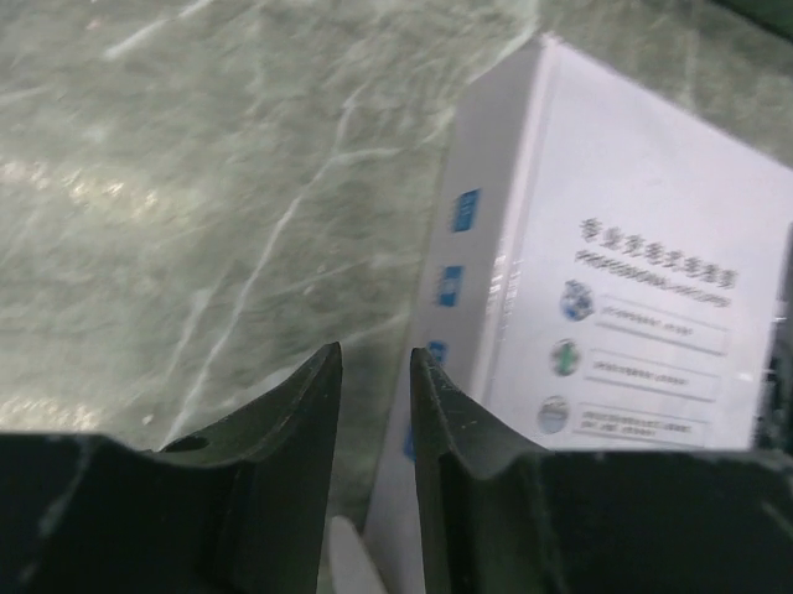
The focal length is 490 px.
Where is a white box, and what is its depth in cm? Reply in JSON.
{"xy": [607, 259], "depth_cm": 17.3}
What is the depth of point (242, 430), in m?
0.08
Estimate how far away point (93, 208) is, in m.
0.16
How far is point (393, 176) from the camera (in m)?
0.20
